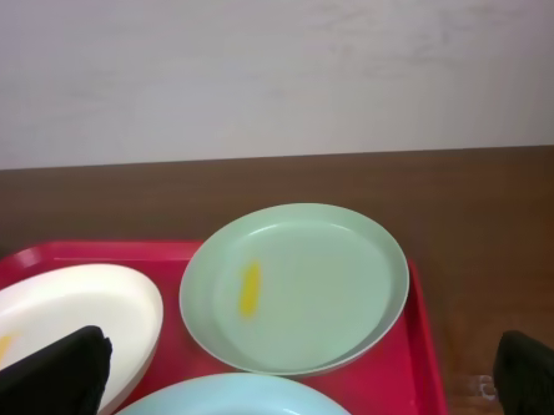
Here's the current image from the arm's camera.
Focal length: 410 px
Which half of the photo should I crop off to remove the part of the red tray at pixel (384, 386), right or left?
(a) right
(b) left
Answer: (a)
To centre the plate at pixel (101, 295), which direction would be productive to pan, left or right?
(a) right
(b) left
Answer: (b)
